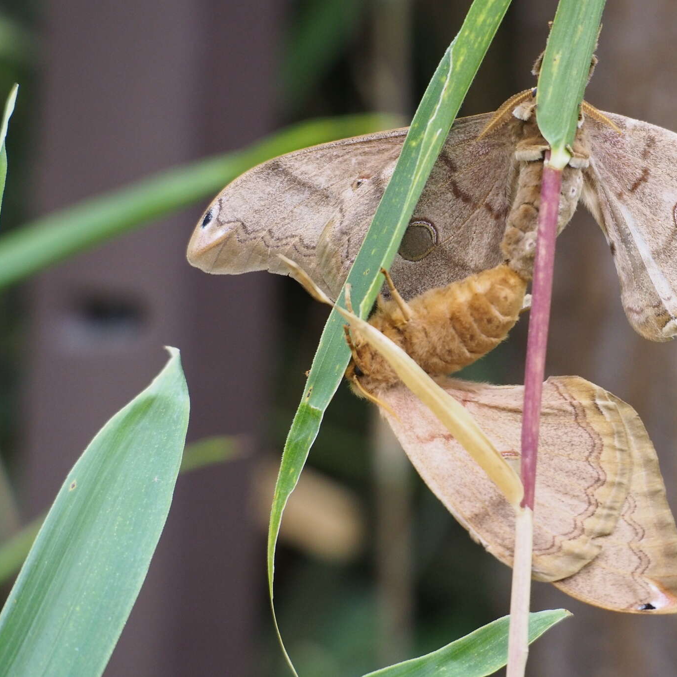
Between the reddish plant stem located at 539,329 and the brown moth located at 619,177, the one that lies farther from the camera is the brown moth.
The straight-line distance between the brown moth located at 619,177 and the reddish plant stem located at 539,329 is 7.1 cm.
